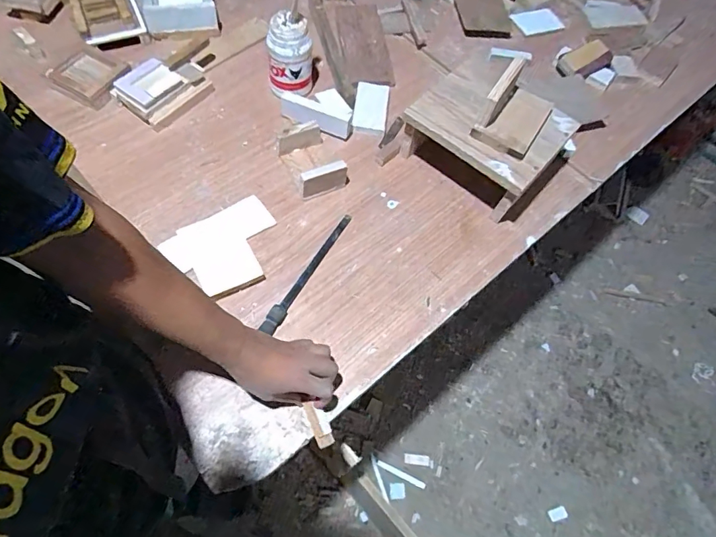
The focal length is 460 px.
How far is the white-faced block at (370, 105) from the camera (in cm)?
84.7
